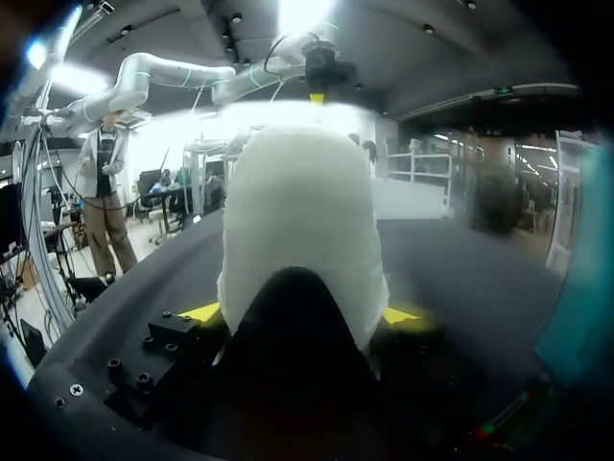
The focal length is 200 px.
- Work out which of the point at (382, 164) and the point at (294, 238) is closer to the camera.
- the point at (294, 238)
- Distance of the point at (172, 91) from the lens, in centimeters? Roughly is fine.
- approximately 317 cm
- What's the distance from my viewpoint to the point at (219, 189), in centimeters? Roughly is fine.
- approximately 391 cm
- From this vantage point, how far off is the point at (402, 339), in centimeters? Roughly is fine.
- approximately 7 cm
